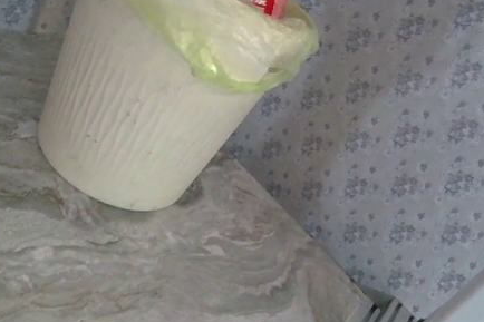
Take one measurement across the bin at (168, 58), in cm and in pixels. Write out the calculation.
Physical size ≈ 22.0 cm
Opposite edges: (77, 1), (229, 134)
Apparent size = √((229 - 77)² + (134 - 1)²) = 202 px
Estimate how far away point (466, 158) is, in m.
0.702
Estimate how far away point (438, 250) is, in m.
0.755
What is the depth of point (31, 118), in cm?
58.9
